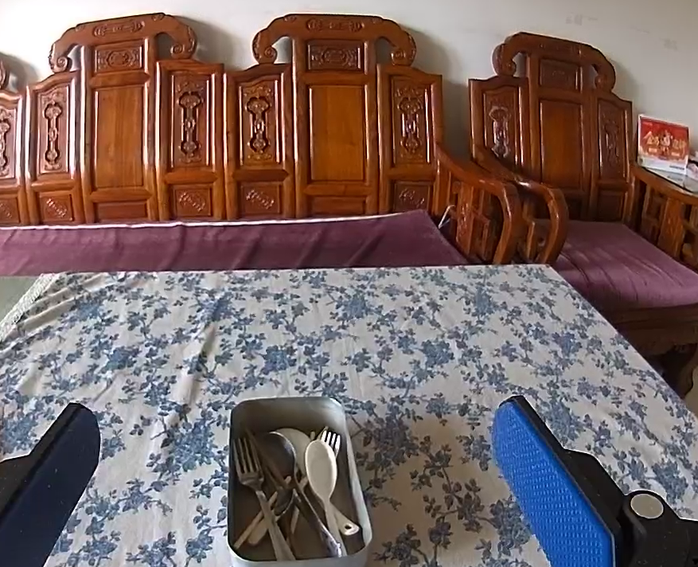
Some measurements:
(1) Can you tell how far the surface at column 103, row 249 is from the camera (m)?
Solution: approximately 1.247 metres
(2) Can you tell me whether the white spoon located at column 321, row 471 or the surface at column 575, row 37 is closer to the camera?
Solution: the white spoon located at column 321, row 471
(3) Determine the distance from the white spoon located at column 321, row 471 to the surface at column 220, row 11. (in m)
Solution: approximately 1.442 metres
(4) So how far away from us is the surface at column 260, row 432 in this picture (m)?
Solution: approximately 0.534 metres
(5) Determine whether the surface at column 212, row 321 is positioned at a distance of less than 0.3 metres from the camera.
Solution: no
